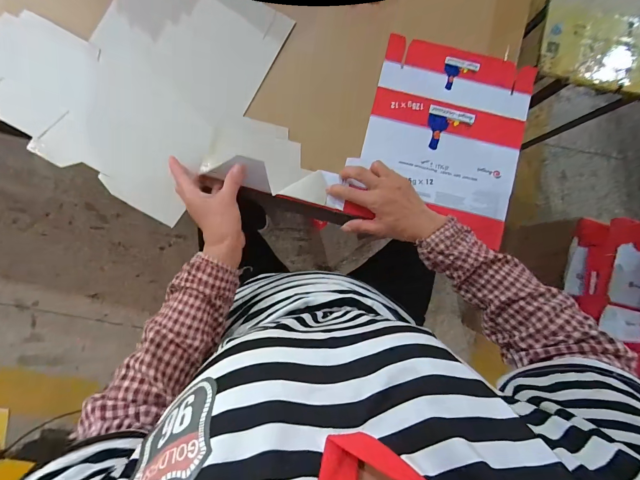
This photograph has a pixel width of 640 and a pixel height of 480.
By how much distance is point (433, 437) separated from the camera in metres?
0.175

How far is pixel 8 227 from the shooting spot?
1172 mm

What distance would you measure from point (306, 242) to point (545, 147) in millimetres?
1092

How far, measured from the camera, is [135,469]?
17.0cm

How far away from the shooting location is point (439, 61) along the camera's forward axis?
1.536ft

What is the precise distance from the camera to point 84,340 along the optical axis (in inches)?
45.66

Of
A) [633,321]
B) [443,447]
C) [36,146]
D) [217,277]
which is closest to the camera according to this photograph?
[443,447]

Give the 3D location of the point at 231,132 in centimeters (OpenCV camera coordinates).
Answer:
(-13.5, -16.4, 46.1)

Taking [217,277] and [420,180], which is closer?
[217,277]

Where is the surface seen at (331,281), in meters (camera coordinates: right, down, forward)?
(0.016, 0.060, 0.441)

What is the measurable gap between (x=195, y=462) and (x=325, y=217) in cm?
101.4

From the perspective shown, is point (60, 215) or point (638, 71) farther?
point (60, 215)

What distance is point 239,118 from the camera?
459mm

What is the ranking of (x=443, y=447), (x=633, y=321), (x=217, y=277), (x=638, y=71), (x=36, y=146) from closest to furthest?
(x=443, y=447) → (x=217, y=277) → (x=36, y=146) → (x=633, y=321) → (x=638, y=71)

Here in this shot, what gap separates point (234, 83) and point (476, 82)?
1.243ft

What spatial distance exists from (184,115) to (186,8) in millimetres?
167

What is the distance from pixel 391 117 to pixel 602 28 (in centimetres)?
65.8

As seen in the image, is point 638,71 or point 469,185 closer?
point 469,185

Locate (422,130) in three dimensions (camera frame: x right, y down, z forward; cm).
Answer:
(15.9, -17.0, 46.6)

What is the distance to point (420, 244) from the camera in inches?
15.88

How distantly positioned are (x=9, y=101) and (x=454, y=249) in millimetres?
685

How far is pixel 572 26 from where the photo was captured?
26.66 inches

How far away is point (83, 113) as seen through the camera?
45.4cm
